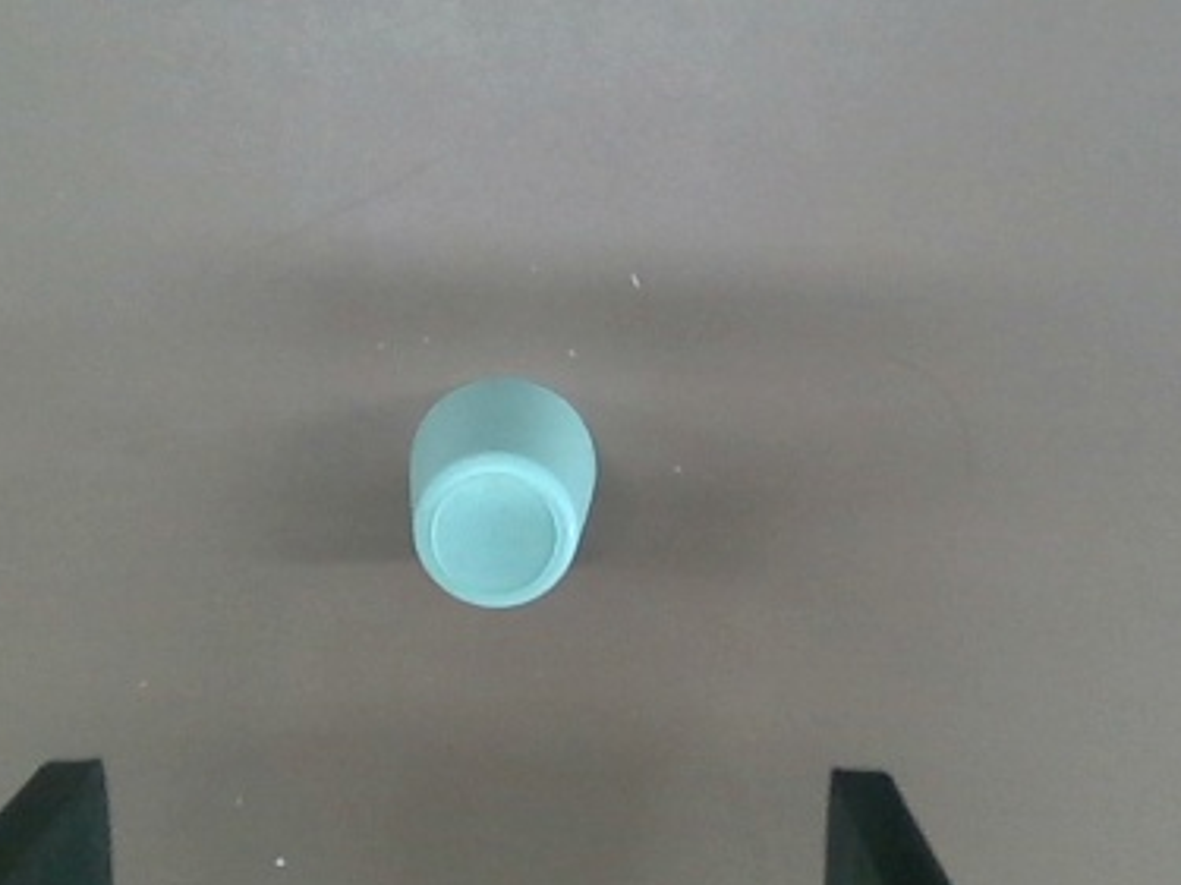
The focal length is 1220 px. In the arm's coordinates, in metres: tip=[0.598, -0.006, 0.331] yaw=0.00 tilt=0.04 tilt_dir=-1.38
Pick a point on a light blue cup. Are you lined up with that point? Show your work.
Light blue cup: at (502, 467)
Where the gripper would land: (520, 371)
Error right in the picture: about -0.006 m
Error up in the picture: about -0.018 m
Picture right, in the arm's axes = (cos(yaw), sin(yaw)) = (cos(0.00), sin(0.00)) = (1.000, 0.000)
Picture up, in the arm's axes = (-sin(yaw), cos(yaw)) = (0.000, 1.000)
Move = error right * picture right + error up * picture up = -0.006 * (1.000, 0.000) + (-0.018) * (0.000, 1.000) = (-0.006, -0.018) m
Goal = tip + move = (0.598, -0.006) + (-0.006, -0.018) = (0.592, -0.024) m
Length of the move = sqrt((-0.006)^2 + (-0.018)^2) = 0.019 m
Lined up (within 0.02 m)? 0.019 < 0.02, so yes
